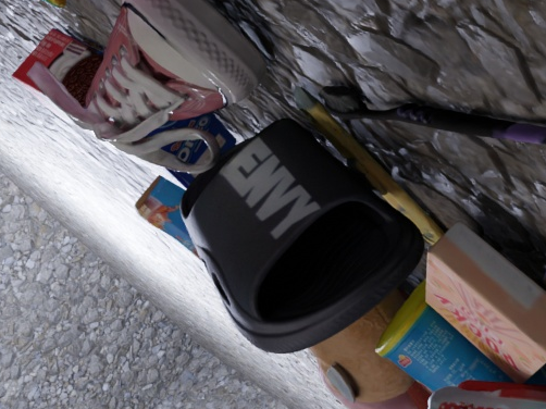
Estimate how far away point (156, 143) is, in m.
0.760
